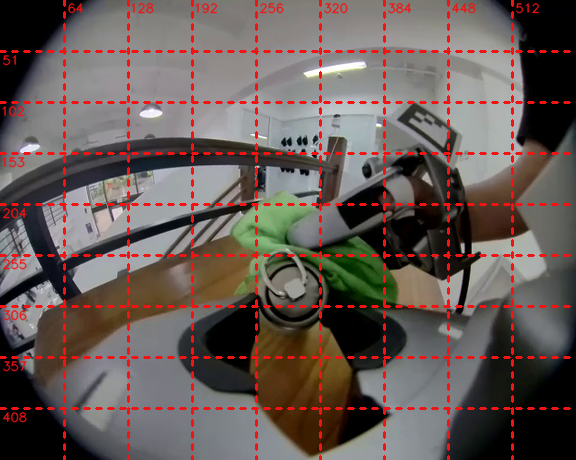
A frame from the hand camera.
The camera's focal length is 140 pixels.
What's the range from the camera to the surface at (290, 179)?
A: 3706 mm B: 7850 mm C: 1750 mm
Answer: A
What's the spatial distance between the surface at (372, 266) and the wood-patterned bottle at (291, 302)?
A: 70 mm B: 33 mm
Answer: A
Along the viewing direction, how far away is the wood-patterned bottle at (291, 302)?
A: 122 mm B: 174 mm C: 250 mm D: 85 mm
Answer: D
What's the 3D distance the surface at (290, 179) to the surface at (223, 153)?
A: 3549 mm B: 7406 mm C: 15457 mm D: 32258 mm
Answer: A
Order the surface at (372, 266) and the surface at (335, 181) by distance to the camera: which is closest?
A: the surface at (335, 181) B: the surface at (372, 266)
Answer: B
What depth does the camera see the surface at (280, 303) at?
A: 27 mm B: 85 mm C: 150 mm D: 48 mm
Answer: B
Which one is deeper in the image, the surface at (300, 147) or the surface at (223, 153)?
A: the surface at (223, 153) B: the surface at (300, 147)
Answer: B
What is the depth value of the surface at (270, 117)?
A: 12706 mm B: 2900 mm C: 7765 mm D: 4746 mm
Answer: B
